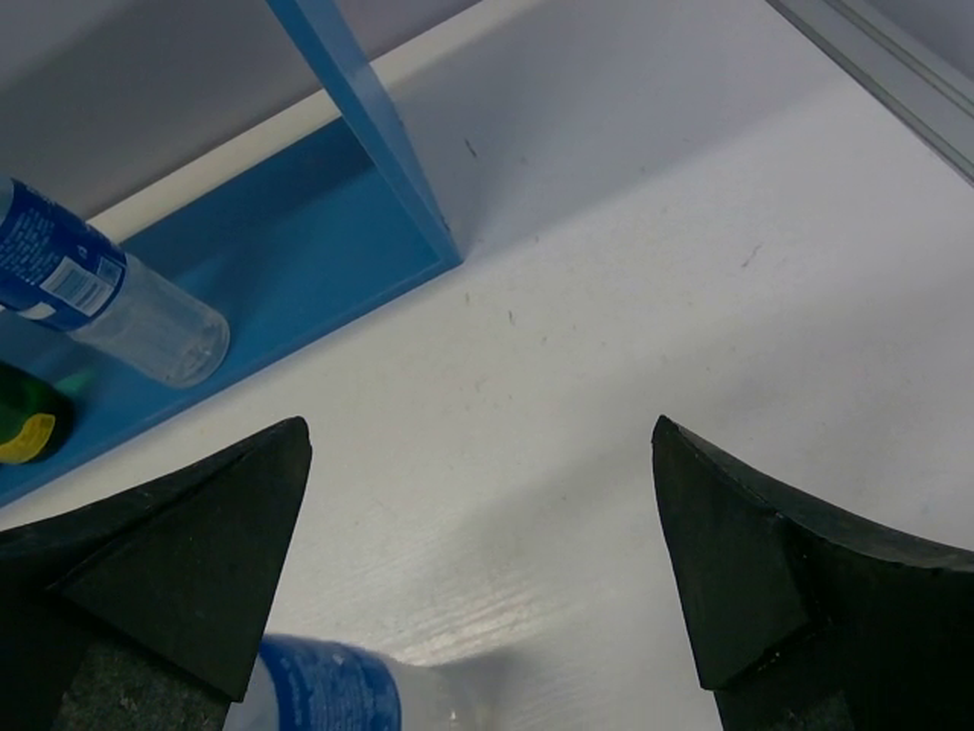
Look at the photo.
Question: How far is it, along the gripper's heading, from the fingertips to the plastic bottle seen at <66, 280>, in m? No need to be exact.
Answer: The plastic bottle seen at <66, 280> is 0.16 metres ahead.

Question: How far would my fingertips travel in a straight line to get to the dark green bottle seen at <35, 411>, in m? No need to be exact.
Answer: About 0.42 metres from the dark green bottle seen at <35, 411>.

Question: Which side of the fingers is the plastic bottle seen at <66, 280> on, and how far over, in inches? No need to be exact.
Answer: Probably 9 inches to the left.

